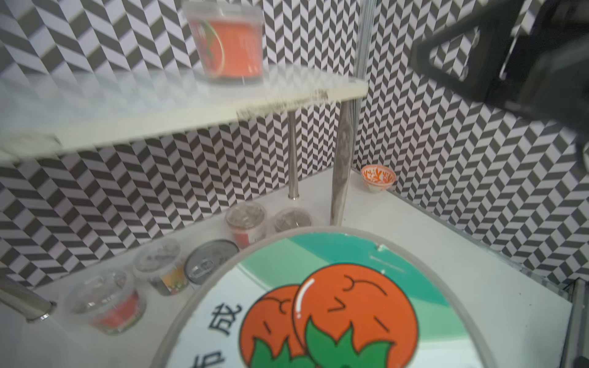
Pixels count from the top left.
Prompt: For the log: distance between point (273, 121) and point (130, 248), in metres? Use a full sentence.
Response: The 3D distance between point (273, 121) and point (130, 248) comes to 0.475 m.

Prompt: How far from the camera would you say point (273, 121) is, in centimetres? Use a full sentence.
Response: Along the camera's viewing axis, point (273, 121) is 60.0 cm out.

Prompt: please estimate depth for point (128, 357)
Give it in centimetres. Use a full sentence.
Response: Looking through the camera, point (128, 357) is about 27.7 cm away.

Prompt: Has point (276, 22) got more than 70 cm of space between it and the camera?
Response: No.

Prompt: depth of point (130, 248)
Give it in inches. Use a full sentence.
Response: The camera is separated from point (130, 248) by 19.8 in.

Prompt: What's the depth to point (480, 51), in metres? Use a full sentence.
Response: The camera is separated from point (480, 51) by 0.159 m.

